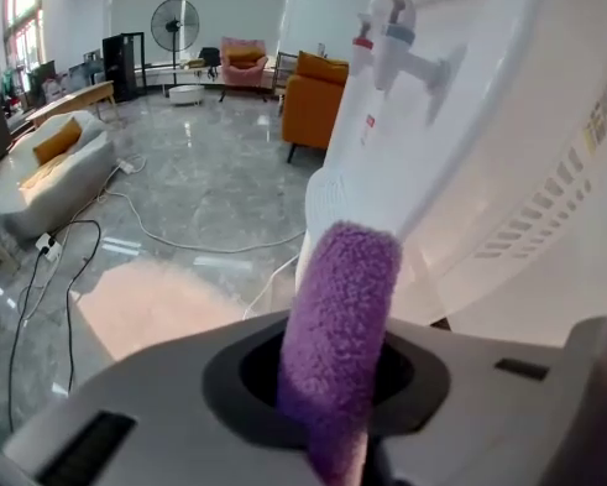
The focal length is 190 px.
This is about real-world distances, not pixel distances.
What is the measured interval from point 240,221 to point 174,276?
0.345 meters

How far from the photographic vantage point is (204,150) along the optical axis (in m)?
1.163

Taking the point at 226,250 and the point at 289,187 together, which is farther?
the point at 289,187

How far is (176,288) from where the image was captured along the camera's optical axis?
592 millimetres

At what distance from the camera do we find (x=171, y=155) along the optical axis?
1.076 meters

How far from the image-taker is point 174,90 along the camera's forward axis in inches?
60.93

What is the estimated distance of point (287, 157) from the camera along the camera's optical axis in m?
1.243

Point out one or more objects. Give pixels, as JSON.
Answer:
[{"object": "water dispenser", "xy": [526, 85]}, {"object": "purple cloth", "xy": [340, 297]}, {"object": "little taps", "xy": [396, 43]}]

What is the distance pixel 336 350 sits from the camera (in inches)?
2.10

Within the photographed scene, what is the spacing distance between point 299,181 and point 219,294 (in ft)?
2.512

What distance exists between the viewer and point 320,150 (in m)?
1.404

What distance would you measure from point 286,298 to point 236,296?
166 millimetres

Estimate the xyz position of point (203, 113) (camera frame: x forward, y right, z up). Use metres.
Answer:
(1.666, -1.155, 1.389)

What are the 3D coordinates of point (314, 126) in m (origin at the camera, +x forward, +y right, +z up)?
(0.985, 0.054, 0.696)

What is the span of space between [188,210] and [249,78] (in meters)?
2.269

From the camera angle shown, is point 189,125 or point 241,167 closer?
point 241,167

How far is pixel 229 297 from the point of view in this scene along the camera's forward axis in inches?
24.00

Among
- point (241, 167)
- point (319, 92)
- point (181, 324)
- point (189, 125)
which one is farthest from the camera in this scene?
point (189, 125)
